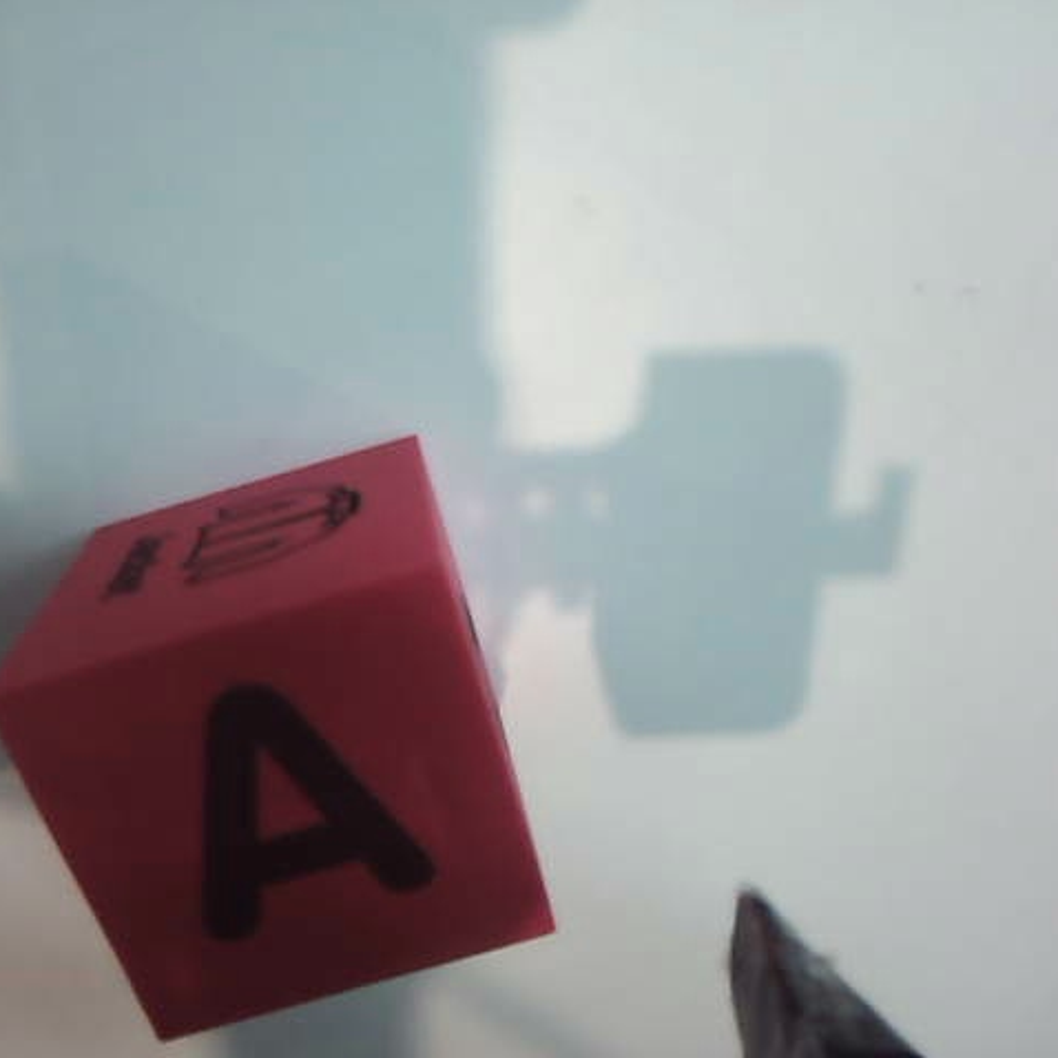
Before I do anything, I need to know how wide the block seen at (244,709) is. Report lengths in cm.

Looks like 4.9 centimeters.

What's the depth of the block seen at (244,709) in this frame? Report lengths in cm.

Estimated at 10.3 centimeters.

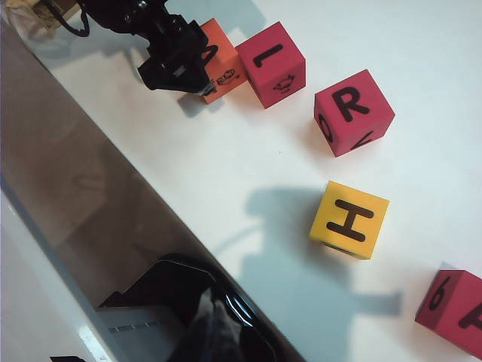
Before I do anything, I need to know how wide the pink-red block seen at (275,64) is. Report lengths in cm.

Looks like 5.3 centimeters.

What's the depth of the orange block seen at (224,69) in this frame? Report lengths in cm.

Estimated at 34.4 centimeters.

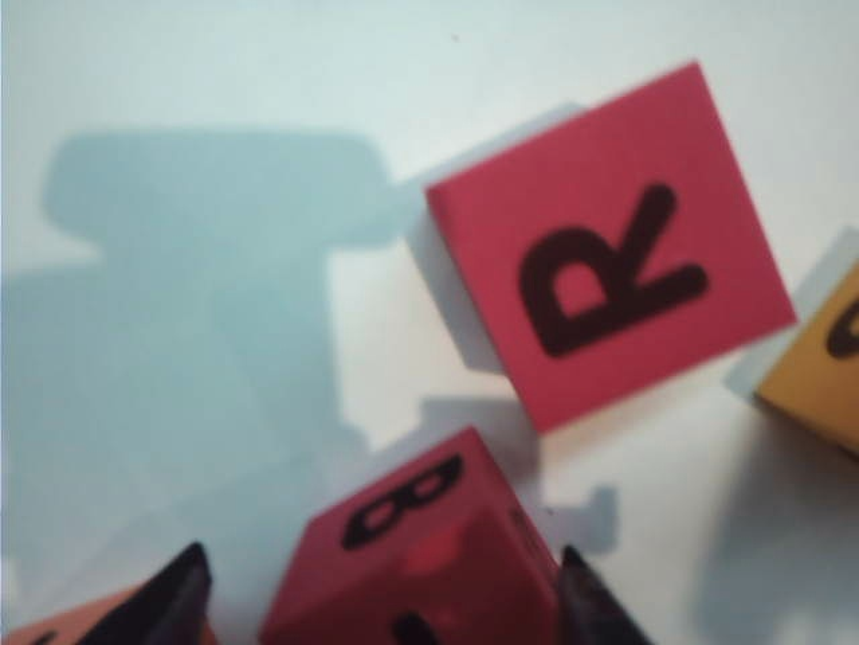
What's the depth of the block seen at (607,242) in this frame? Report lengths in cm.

Estimated at 10.6 centimeters.

